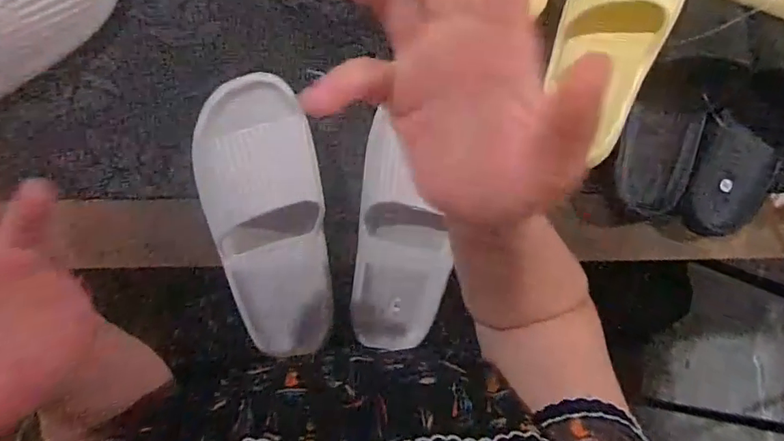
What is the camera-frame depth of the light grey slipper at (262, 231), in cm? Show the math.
Edge pixels: (237, 77), (292, 355)
Physical size across the line of sight: about 26.0 cm
Size in pixels = sqrt((292 - 237)^2 + (355 - 77)^2) = 283 px
Focal length: about 530 px
Depth = focal length * physical size / size in pixels = 530 * 26.0 / 283 = 48.7 cm
